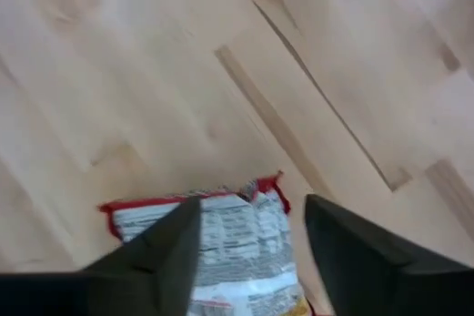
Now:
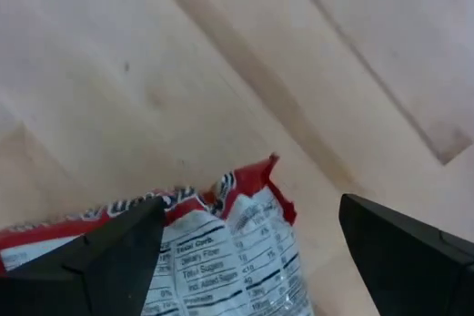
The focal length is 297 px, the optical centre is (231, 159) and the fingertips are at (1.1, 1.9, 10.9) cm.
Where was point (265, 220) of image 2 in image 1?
[273, 205]
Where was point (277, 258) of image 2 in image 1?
[277, 229]
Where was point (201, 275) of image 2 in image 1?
[233, 230]
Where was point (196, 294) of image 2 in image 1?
[229, 239]
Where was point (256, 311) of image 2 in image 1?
[261, 255]
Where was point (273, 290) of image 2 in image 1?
[272, 246]
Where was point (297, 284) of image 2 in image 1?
[286, 248]
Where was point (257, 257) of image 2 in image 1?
[266, 226]
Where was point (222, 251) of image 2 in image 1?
[247, 219]
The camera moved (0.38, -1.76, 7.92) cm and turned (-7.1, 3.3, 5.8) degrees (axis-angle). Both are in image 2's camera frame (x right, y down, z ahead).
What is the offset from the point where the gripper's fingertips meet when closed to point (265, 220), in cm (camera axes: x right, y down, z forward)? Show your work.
Match in image 1: (273, 205)
Lens distortion: small
Corrected for the turn = (273, 205) rotated by (7.1, -3.3, -5.8) degrees = (258, 164)
Disparity in y = 164 - 220 = -56 px
Pixels from centre = 164 - 159 = 5 px
Depth = (focal length * move down - pixels from centre * move ahead) / disparity = (297 * (-1.76) - 5 * 7.92) / (-56) = (-522.72 - 39.6) / (-56) = -562.32 / (-56) = 10.0 cm
Right of the camera = (x - centre x) * depth / focal length = (265 - 231) * 10.0 / 297 = 1.1 cm
Down from the camera = (y - centre y) * depth / focal length = (220 - 159) * 10.0 / 297 = 2.1 cm
Offset = (right, down, depth) - fingertips = (1.1, 2.1, 10.0) - (1.1, 1.9, 10.9) = (0.0, 0.2, -0.9) cm
Would closing now pinch that exact spot? yes
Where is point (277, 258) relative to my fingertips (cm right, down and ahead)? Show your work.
Match in image 1: (277, 229)
Lens distortion: small
Corrected for the turn = (277, 229) rotated by (7.1, -3.3, -5.8) degrees = (264, 187)
Disparity in y = 187 - 258 = -71 px
Pixels from centre = 187 - 159 = 28 px
Depth = (focal length * move down - pixels from centre * move ahead) / disparity = (297 * (-1.76) - 28 * 7.92) / (-71) = (-522.72 - 221.76) / (-71) = -744.48 / (-71) = 10.5 cm
Right of the camera = (x - centre x) * depth / focal length = (277 - 231) * 10.5 / 297 = 1.6 cm
Down from the camera = (y - centre y) * depth / focal length = (258 - 159) * 10.5 / 297 = 3.5 cm
Offset = (right, down, depth) - fingertips = (1.6, 3.5, 10.5) - (1.1, 1.9, 10.9) = (0.5, 1.6, -0.4) cm
Would closing now pinch that exact spot? maybe
